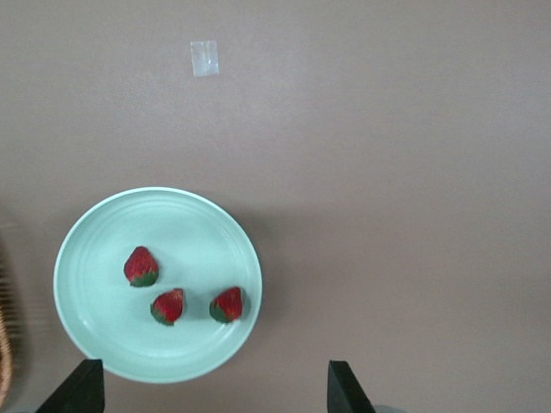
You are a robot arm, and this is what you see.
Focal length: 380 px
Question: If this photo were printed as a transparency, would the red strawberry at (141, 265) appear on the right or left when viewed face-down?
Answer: right

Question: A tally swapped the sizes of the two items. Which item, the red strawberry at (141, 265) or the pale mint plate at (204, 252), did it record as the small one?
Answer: the pale mint plate

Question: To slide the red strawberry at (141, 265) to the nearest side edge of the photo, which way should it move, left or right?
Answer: left

